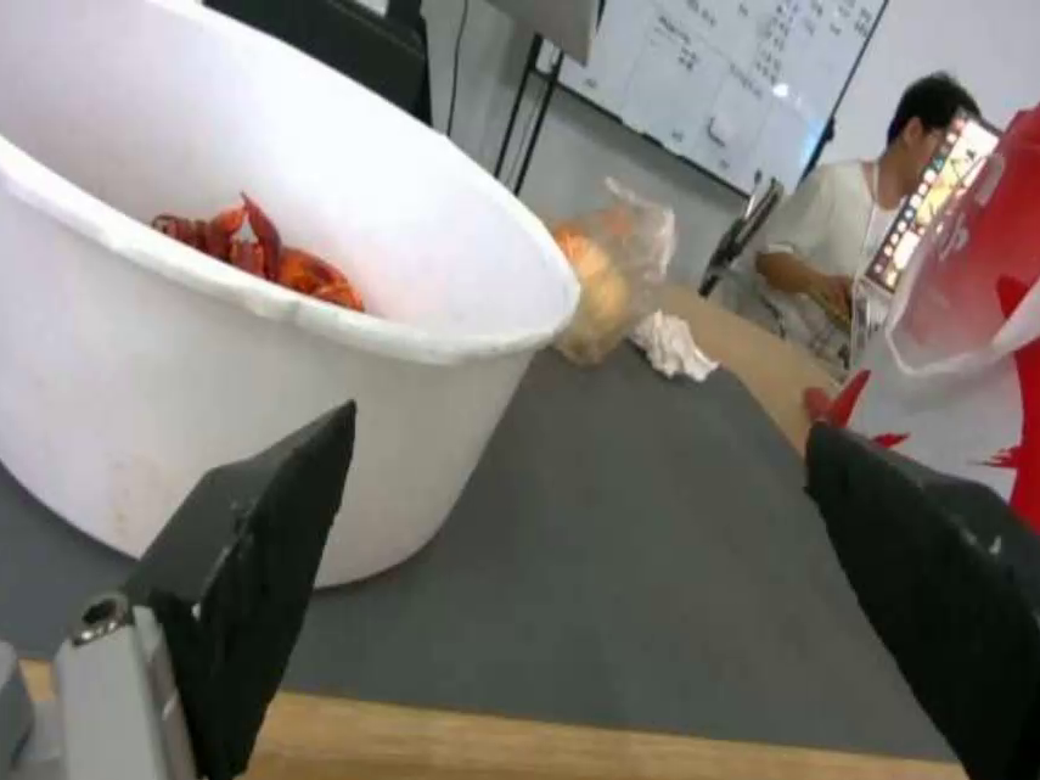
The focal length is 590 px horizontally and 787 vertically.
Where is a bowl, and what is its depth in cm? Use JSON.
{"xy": [195, 303], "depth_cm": 13.6}
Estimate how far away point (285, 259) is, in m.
0.284
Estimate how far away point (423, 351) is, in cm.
15.6
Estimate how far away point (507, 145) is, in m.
2.687
